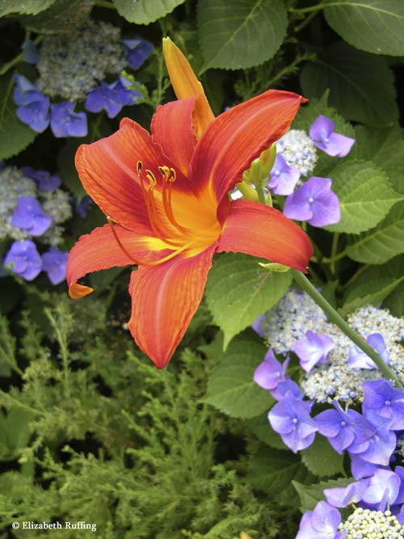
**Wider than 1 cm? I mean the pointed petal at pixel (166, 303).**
yes

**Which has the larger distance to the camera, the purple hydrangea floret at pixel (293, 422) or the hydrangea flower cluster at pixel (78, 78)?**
the hydrangea flower cluster

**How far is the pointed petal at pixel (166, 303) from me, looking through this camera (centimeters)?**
44.9 cm

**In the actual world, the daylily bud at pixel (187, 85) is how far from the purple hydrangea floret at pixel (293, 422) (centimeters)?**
20.7 cm

